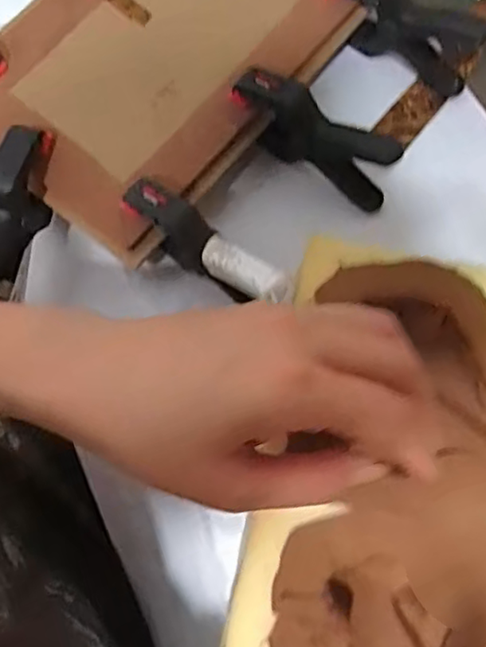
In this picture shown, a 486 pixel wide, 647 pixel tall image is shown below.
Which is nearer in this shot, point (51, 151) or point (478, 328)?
point (478, 328)

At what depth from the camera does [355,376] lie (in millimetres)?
219

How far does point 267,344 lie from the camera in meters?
0.212

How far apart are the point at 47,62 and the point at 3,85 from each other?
0.031 metres

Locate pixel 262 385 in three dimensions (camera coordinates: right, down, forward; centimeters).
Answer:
(0.6, 2.0, 20.8)

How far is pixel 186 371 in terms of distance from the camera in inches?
8.49

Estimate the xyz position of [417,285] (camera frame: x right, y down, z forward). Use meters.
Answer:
(0.089, -0.019, 0.320)

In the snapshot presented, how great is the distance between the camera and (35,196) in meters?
0.379

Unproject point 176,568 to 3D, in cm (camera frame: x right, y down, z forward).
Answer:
(-3.7, 13.7, 35.6)

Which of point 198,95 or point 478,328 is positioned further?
point 198,95

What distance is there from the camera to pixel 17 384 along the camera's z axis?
0.224m

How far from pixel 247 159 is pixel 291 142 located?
3.5 centimetres

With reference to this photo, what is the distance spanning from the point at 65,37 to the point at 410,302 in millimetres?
266

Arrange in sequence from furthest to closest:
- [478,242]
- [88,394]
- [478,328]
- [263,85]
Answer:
[478,242] > [263,85] > [478,328] > [88,394]

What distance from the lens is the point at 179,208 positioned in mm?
334

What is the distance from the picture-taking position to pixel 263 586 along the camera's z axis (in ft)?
0.930

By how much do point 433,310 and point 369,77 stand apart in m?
0.202

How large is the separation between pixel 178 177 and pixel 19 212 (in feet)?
0.304

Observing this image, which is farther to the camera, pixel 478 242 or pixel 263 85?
pixel 478 242

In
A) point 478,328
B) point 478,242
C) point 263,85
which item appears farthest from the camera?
point 478,242

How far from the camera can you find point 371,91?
1.437 feet

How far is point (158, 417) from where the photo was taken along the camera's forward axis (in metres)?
0.215
